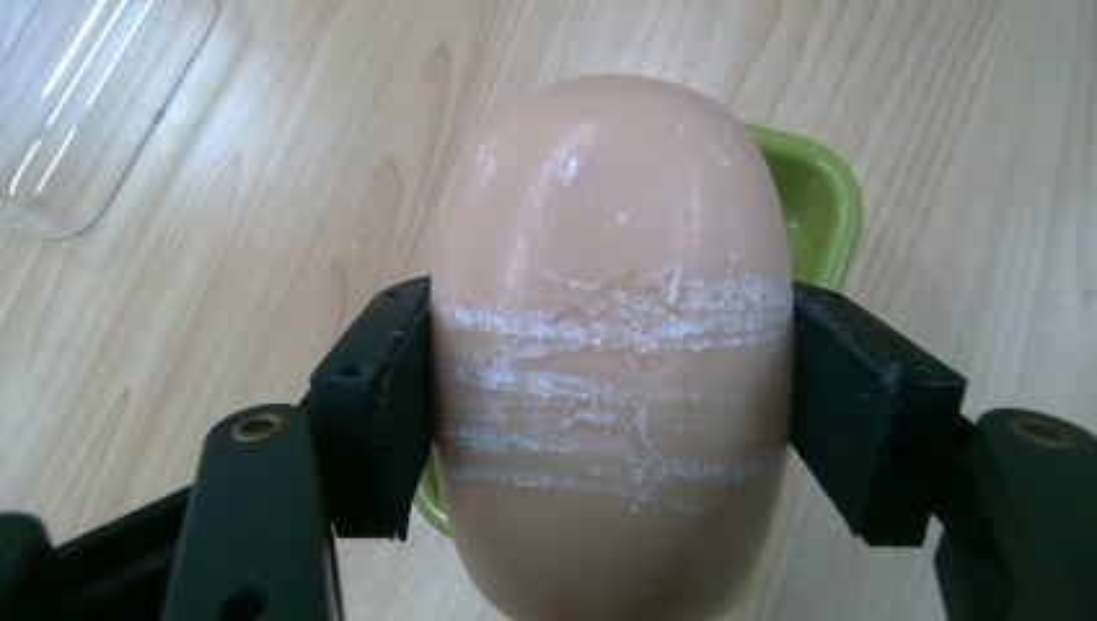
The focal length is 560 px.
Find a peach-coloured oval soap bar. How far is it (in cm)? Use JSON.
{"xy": [611, 291], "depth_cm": 7.1}
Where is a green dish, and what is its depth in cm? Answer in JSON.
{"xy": [813, 177], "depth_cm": 15.0}
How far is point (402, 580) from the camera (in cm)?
17.8
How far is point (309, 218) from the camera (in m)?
0.211
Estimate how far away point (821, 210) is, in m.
0.151
